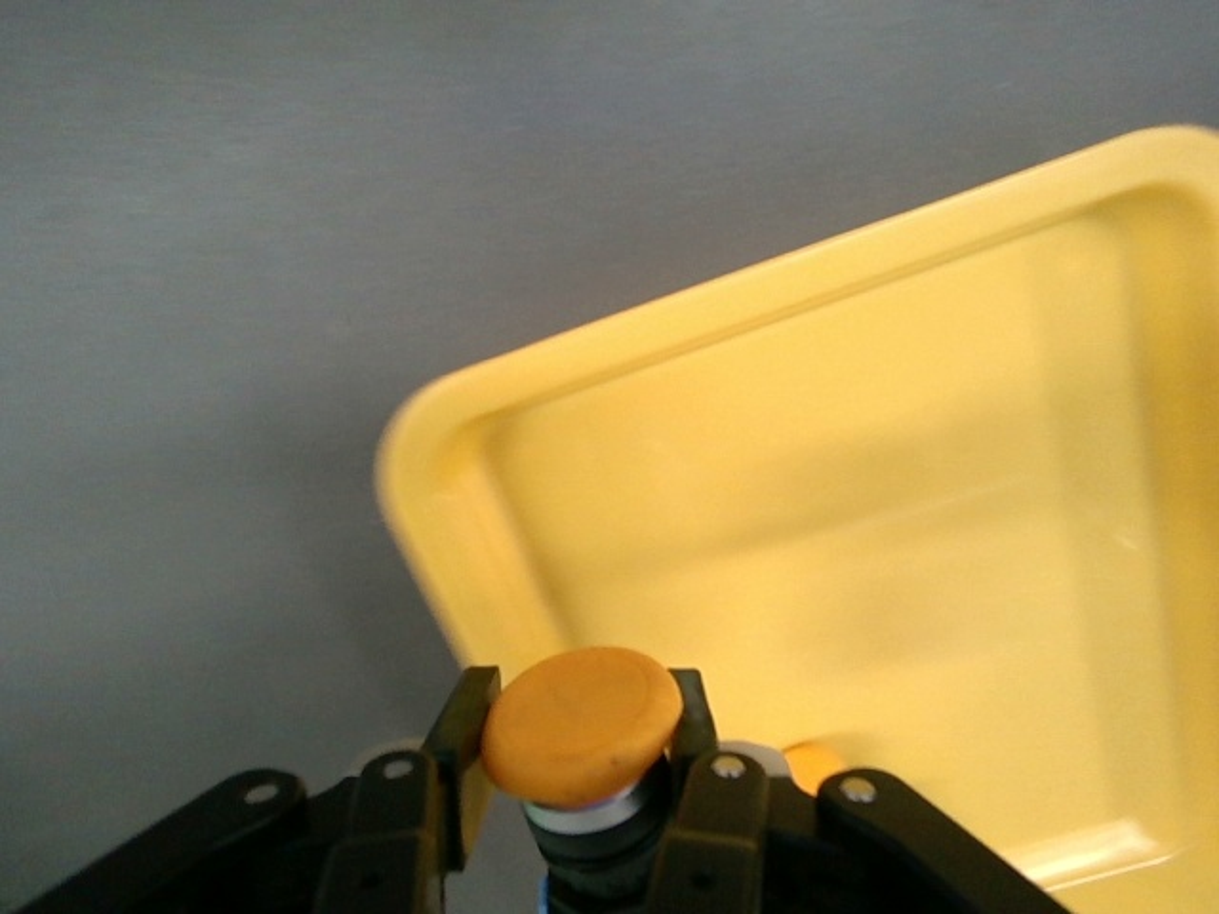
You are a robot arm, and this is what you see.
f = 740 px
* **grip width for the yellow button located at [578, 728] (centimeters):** 3.8
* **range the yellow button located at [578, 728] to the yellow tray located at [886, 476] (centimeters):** 16.4
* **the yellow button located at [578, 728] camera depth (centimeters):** 13.1
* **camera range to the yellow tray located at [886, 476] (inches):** 10.0
